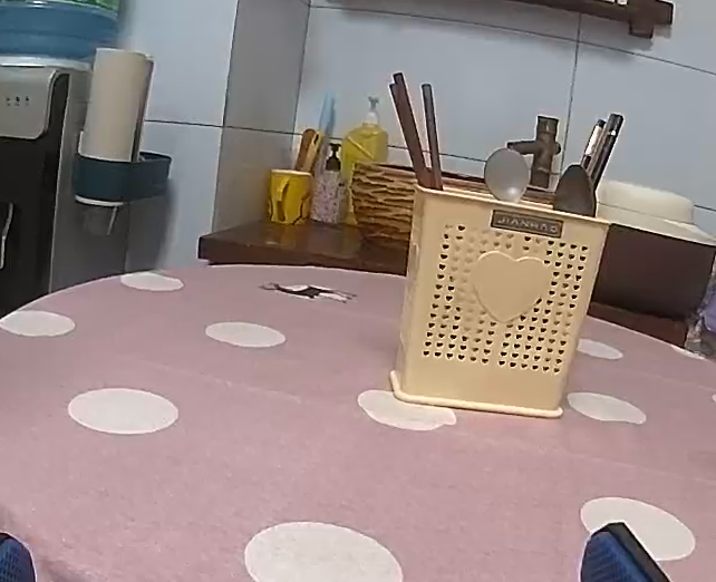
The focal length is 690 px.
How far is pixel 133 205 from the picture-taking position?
1.187 m

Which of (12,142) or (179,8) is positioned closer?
(12,142)

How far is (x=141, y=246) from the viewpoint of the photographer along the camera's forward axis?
119.6 cm

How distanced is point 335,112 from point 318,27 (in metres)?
0.201

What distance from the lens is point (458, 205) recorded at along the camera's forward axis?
46.4 cm

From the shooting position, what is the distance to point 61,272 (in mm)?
993

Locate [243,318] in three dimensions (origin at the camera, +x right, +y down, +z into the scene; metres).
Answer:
(-0.111, 0.026, 0.657)

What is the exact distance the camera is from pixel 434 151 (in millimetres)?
525

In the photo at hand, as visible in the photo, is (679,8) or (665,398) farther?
(679,8)

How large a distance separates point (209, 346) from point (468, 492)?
0.271m

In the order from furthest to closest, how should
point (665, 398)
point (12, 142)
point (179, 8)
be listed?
point (179, 8) → point (12, 142) → point (665, 398)

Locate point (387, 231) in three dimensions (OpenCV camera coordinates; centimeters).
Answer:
(4.9, -9.8, 112.4)

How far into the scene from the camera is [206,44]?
1.103m

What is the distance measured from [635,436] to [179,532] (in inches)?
14.16

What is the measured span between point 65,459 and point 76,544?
0.273 ft

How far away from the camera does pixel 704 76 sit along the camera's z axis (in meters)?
1.311

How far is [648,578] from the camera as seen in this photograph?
3.56 inches

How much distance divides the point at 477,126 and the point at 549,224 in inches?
40.15

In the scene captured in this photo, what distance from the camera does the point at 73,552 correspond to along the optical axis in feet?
0.845

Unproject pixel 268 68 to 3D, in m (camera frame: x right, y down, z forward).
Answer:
(-0.169, -0.434, 1.274)

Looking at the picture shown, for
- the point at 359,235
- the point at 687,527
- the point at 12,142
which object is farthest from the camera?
the point at 359,235

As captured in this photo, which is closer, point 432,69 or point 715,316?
point 715,316

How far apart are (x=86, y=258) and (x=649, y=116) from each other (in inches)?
45.78
